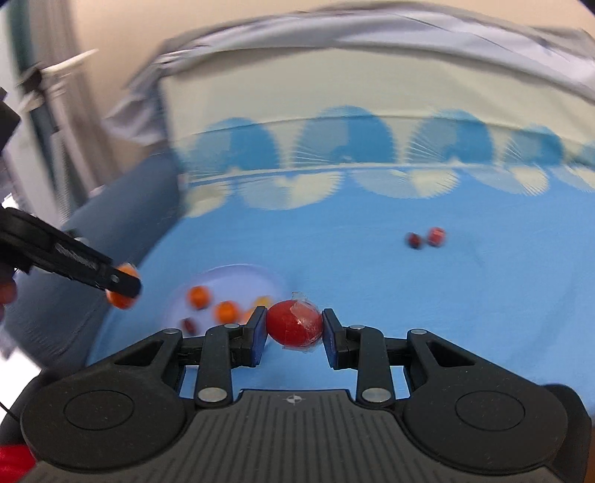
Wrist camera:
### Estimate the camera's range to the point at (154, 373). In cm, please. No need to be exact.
Roughly 6 centimetres.

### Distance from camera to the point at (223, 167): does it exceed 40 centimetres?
Yes.

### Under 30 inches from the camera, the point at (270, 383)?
Yes.

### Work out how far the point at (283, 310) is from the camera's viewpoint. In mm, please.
Roughly 133 millimetres.

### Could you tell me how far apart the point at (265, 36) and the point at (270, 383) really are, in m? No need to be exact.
Roughly 0.74 metres.

